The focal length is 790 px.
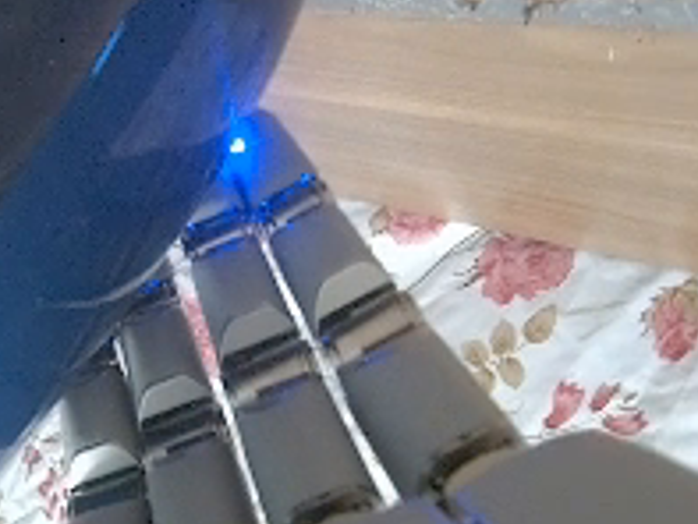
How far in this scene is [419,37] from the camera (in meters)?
0.37

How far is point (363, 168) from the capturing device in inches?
22.24

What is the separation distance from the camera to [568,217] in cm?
51.3

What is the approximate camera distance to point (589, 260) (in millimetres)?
557

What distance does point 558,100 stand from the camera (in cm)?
38.6

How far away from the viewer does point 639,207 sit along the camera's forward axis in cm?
46.2

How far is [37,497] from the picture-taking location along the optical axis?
26.95 inches
